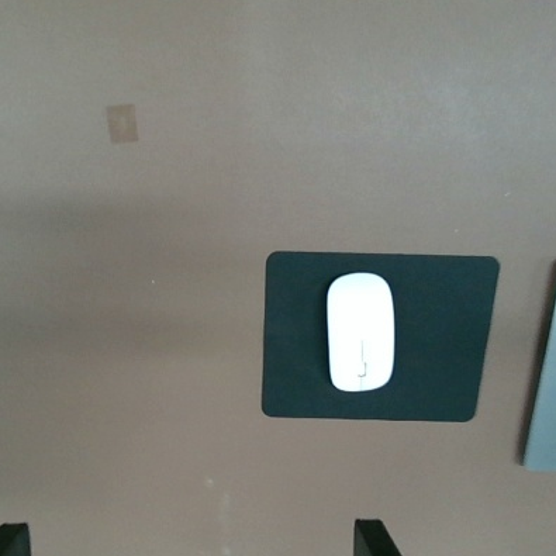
<question>How much is the width of the white mouse? I need it in cm.</question>
<answer>Around 5.7 centimeters.</answer>
<question>Give me the longest visible dimension of the white mouse. I need it in cm.</question>
<answer>Around 10.9 centimeters.</answer>
<question>I want to know how far the white mouse is from the camera. I need it in cm.</question>
<answer>Around 47.8 centimeters.</answer>
